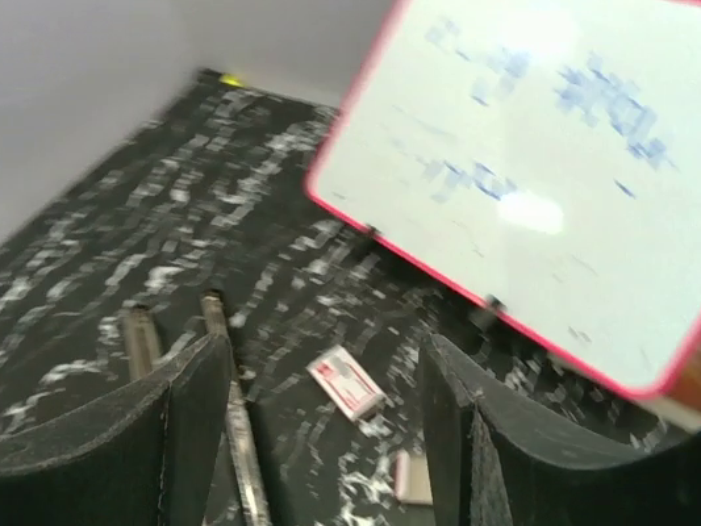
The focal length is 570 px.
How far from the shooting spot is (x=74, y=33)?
2.584 ft

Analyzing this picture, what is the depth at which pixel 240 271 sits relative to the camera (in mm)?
645

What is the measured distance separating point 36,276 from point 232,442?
15.20 inches

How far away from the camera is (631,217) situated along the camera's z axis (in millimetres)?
446

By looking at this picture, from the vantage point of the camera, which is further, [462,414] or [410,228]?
[410,228]

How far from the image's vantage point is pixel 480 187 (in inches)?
20.81

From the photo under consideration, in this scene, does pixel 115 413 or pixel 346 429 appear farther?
pixel 346 429

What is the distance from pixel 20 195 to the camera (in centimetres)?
79.0

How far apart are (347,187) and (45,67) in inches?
18.59

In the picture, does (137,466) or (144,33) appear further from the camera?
(144,33)

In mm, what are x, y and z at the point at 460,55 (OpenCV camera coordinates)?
(109, -205, 569)

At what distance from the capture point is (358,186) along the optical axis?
0.615 meters

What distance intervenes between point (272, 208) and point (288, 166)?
0.259 ft

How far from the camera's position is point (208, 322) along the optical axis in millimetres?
572

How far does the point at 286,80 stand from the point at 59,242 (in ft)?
1.306

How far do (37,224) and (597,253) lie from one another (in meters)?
0.695

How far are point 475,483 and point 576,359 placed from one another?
401 mm

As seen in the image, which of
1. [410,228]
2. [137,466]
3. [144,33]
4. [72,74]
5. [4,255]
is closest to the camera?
[137,466]

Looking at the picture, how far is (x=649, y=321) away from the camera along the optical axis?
1.394ft

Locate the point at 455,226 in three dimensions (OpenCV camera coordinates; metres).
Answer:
(0.098, -0.034, 0.536)

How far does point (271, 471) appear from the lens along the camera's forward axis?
0.484m

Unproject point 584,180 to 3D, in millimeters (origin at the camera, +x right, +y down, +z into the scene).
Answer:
(194, -68, 474)

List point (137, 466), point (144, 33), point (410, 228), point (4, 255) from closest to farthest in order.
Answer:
point (137, 466) → point (410, 228) → point (4, 255) → point (144, 33)
